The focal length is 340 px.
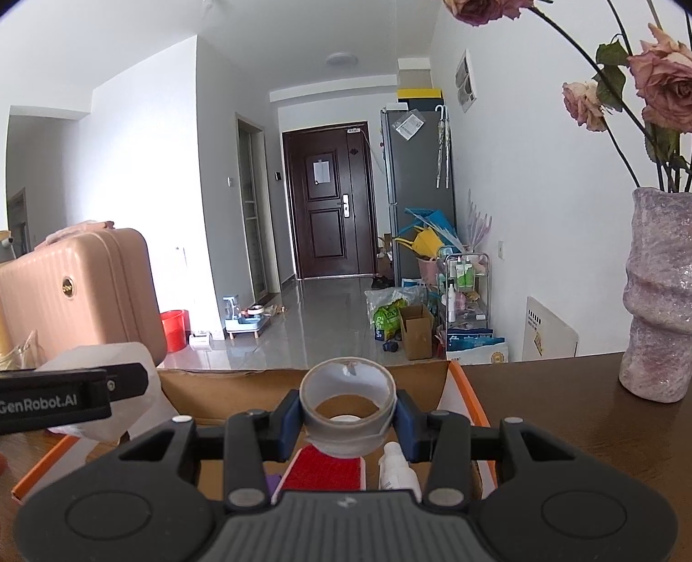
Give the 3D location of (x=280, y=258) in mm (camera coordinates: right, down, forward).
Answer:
(-836, -300, 4278)

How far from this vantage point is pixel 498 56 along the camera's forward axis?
3.869ft

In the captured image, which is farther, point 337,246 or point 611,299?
point 337,246

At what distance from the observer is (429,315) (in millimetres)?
2073

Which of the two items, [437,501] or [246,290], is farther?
[246,290]

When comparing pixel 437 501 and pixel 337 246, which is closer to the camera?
pixel 437 501

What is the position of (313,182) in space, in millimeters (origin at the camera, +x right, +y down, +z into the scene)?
(-446, -1360, 4544)

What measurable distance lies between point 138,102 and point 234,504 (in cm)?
339.7

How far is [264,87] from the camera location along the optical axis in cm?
383.9

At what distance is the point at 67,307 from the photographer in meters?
0.33

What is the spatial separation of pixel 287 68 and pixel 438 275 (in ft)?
9.85

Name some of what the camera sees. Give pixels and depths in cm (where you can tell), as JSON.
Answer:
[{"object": "mauve vase", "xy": [665, 299]}, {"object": "grey tape roll", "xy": [347, 438], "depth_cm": 11.5}, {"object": "small white bottle", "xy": [397, 467]}, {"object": "open cardboard box", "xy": [474, 407], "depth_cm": 21.7}, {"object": "dark wooden table", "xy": [575, 422], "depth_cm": 26.6}]

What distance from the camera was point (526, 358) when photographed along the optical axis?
119.3 cm

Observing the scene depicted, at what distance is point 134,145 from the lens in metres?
2.42

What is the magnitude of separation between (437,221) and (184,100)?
7.422 feet

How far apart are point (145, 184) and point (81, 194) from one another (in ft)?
3.17

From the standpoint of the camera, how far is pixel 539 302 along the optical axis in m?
1.13

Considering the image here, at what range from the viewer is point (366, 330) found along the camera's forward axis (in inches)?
108.36
